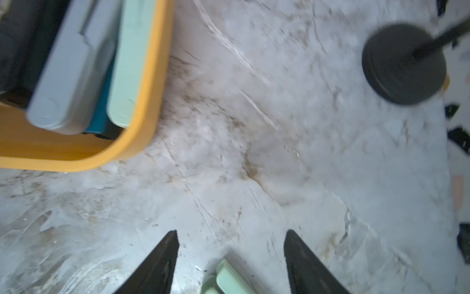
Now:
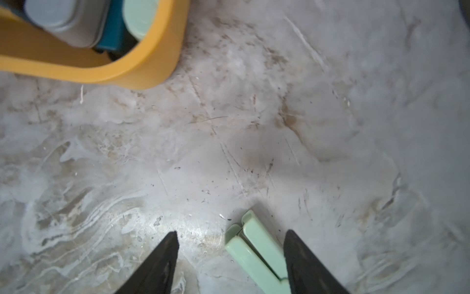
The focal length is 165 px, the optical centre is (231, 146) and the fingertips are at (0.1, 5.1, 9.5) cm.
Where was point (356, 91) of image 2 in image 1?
[302, 144]
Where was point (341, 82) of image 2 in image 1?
[290, 138]
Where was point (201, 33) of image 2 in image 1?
[174, 108]
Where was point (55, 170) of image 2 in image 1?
[34, 241]
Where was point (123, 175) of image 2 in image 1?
[102, 237]
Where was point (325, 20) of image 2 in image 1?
[271, 93]
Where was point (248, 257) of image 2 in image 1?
out of view
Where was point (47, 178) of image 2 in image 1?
[25, 250]
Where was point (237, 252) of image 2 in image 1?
out of view
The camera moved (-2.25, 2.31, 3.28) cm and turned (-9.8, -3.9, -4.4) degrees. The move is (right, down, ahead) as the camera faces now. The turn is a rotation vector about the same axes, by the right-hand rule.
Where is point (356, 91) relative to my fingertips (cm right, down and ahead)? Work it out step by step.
Same point in image 1: (302, 144)
Lens distortion: small
Without the rotation = (302, 144) rotated by (9.8, 3.9, 4.4) degrees = (318, 121)
Disparity in x = 318 - 356 = -38 px
Pixels from centre = 318 - 231 = 87 px
Depth = (focal length · move right - pixels from centre · move ahead) / disparity = (165 · (-2.25) - 87 · 3.28) / (-38) = (-371.25 - 285.36) / (-38) = -656.61 / (-38) = 17.3 cm
Right of the camera ≈ 13.1 cm
Down from the camera ≈ -5.4 cm
From the fingertips = (right, down, depth) - fingertips = (13.1, -5.4, 17.3) - (0.1, 5.1, 9.5) = (13.0, -10.5, 7.8) cm
Would closing now pinch that exact spot? no
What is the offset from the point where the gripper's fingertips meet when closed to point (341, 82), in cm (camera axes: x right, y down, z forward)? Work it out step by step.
Same point in image 1: (290, 138)
Lens distortion: small
Without the rotation = (290, 138) rotated by (9.8, 3.9, 4.4) degrees = (306, 114)
Disparity in x = 306 - 341 = -35 px
Pixels from centre = 306 - 231 = 75 px
Depth = (focal length · move right - pixels from centre · move ahead) / disparity = (165 · (-2.25) - 75 · 3.28) / (-35) = (-371.25 - 246) / (-35) = -617.25 / (-35) = 17.6 cm
Right of the camera ≈ 11.8 cm
Down from the camera ≈ -6.3 cm
From the fingertips = (right, down, depth) - fingertips = (11.8, -6.3, 17.6) - (0.1, 5.1, 9.5) = (11.7, -11.4, 8.1) cm
Would closing now pinch that exact spot? no
